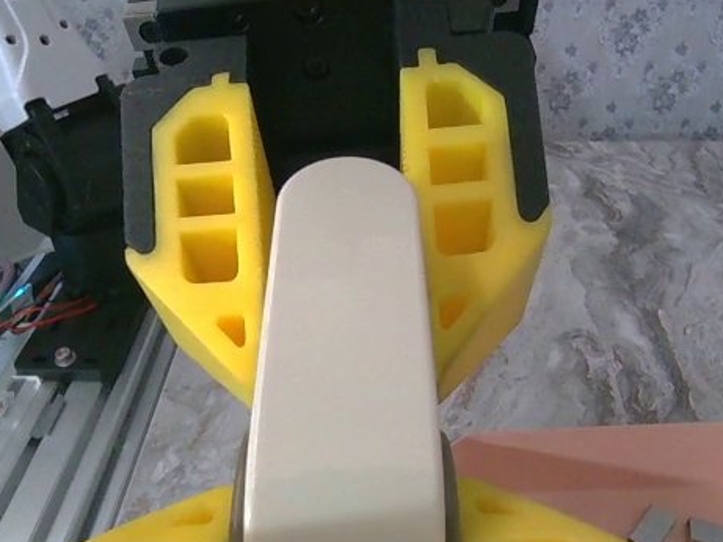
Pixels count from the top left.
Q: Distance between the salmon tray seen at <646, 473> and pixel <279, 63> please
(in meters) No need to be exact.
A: 0.29 meters
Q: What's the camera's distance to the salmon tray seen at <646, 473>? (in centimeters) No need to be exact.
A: 32 centimeters
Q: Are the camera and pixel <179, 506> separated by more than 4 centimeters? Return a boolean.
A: True
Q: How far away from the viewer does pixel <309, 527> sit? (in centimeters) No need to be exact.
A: 6 centimeters
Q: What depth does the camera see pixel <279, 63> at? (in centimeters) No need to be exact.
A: 14 centimeters
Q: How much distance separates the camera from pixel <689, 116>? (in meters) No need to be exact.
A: 0.71 meters
